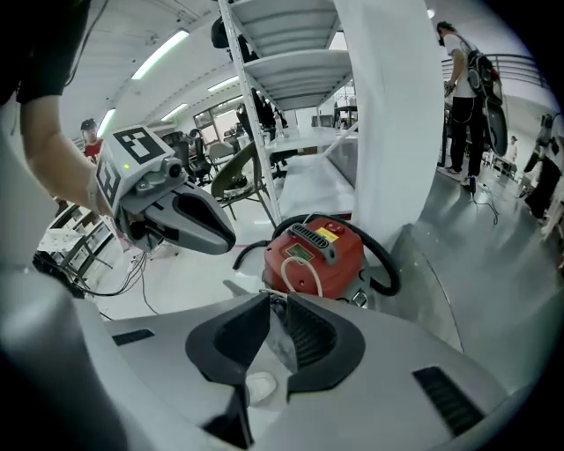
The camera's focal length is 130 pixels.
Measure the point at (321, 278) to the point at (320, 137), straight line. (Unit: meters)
about 0.739 m
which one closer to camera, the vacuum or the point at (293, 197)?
the vacuum
